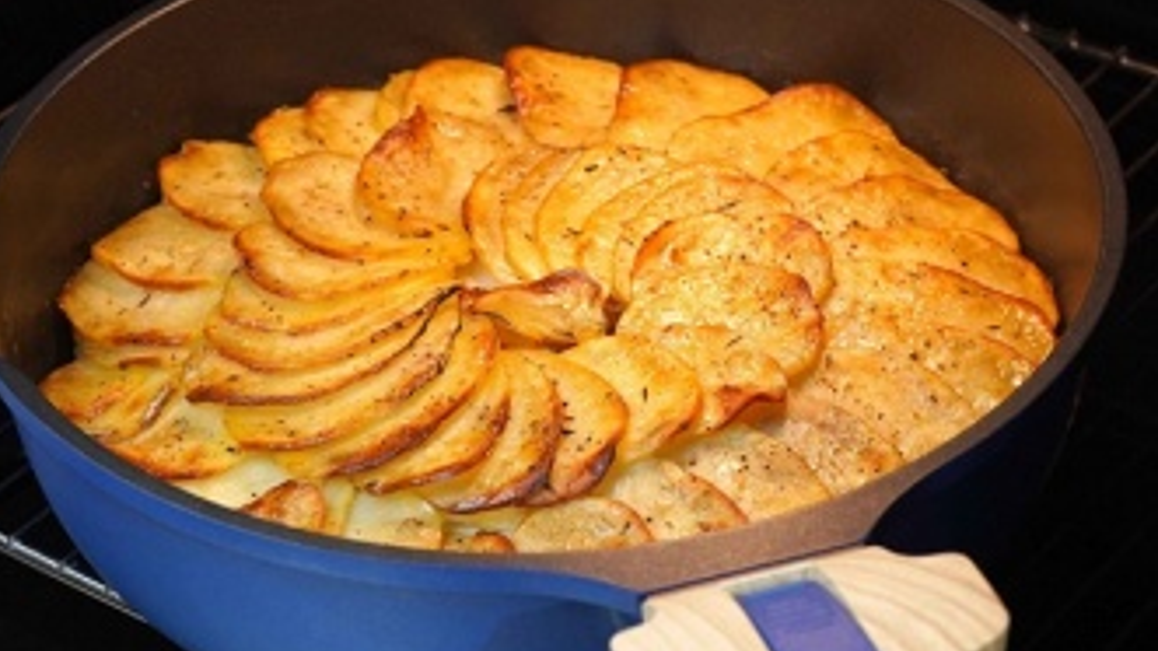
Query: distance camera the baked potato gratin at (x=547, y=306)
[cm]
Result: 112.1 cm.
Query: Straight-line distance, the sliced potato at (x=292, y=379) to the baked potato gratin at (x=547, y=306)? [cm]
Result: 7.0 cm.
Query: Please tell me the depth of the golden brown potato slice at (x=351, y=397) as seen from the camera. [cm]
Result: 108.6 cm.
Query: At what distance from the camera does the sliced potato at (x=292, y=379) appear? [cm]
Result: 109.9 cm.
